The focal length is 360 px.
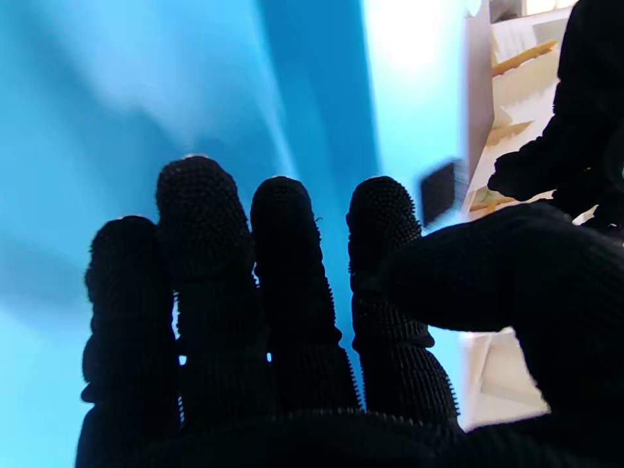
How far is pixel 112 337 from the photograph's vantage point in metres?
0.09

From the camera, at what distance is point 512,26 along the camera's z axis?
0.83 m

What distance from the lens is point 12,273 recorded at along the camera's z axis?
0.468 ft

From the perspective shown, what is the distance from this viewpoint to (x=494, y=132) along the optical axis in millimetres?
811

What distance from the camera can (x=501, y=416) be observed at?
418mm

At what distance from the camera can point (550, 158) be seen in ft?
0.76

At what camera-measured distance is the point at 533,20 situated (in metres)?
0.81

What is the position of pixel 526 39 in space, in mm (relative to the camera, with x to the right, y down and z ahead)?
(488, -444, 822)

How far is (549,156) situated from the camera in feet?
0.76

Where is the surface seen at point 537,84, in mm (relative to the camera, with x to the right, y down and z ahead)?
(493, -327, 793)

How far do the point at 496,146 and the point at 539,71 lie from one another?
202 millimetres

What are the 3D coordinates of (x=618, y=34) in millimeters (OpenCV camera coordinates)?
(155, -101, 183)

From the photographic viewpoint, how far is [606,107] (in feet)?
0.67
